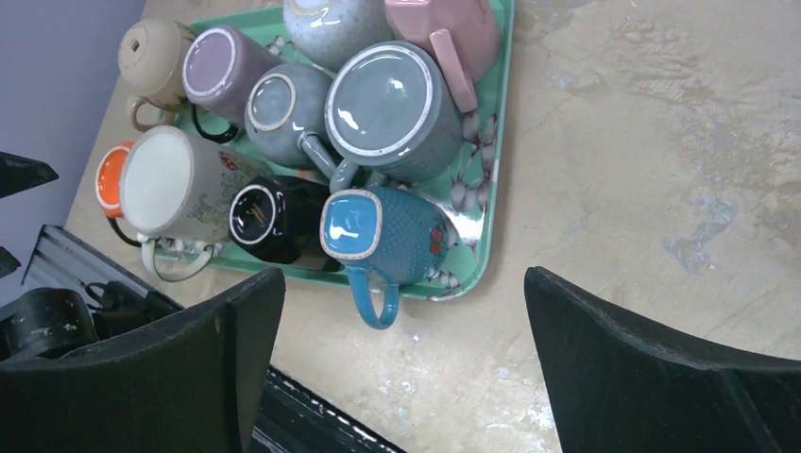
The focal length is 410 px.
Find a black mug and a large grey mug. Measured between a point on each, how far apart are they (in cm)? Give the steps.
Black mug: at (264, 217), depth ≈ 31.4 cm
Large grey mug: at (392, 109), depth ≈ 31.4 cm
Gap across the image ≈ 12.8 cm
Depth gap = 31.4 − 31.4 = 0.0 cm
Distance = √(gap across the image² + depth gap²) = √(12.8² + 0.0²) = 12.8 cm
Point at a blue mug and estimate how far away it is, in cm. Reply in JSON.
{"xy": [378, 231], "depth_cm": 28.2}
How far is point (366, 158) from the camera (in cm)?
31.6
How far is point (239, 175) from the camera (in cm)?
40.1
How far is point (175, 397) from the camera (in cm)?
8.0
